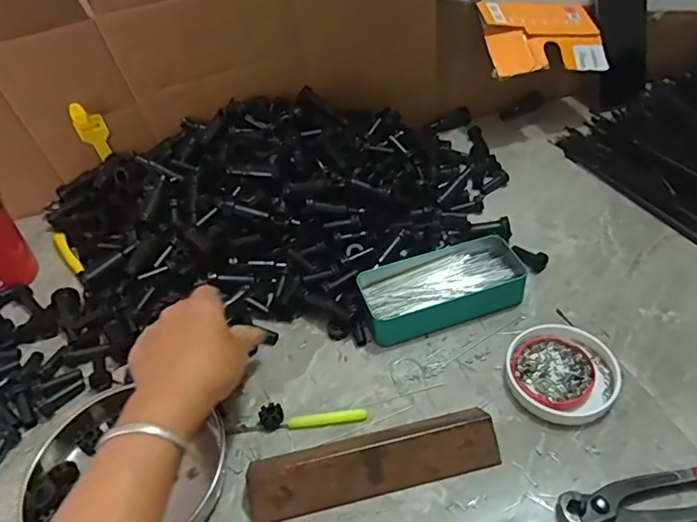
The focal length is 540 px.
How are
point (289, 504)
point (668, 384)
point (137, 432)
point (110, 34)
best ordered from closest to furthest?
point (137, 432)
point (289, 504)
point (668, 384)
point (110, 34)

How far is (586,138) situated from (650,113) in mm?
82

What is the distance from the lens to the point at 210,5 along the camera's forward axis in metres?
0.610

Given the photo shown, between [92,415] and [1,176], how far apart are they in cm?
36.8

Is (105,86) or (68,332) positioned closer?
(68,332)

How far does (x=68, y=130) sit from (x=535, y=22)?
1.960 feet

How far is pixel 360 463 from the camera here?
392 millimetres

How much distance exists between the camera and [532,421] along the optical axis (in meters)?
0.425

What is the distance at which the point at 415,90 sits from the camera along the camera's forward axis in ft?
2.352

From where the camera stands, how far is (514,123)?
2.598 feet

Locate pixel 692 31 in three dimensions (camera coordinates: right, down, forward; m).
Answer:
(0.536, -0.358, 0.811)

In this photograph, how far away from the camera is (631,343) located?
47.1cm

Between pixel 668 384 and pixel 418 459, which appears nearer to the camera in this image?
pixel 418 459

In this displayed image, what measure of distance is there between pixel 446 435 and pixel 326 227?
25.6 cm

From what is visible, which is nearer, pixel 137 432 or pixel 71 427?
pixel 137 432

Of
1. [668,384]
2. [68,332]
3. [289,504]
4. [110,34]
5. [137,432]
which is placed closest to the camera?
[137,432]

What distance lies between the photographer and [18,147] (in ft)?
2.170

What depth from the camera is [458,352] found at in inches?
18.93

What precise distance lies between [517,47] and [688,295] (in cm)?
36.2

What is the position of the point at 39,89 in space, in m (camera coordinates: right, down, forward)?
(-0.340, -0.190, 0.624)

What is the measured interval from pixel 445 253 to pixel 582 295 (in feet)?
0.461

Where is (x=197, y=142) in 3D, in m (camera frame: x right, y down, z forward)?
(-0.175, -0.139, 0.646)

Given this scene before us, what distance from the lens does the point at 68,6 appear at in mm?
568
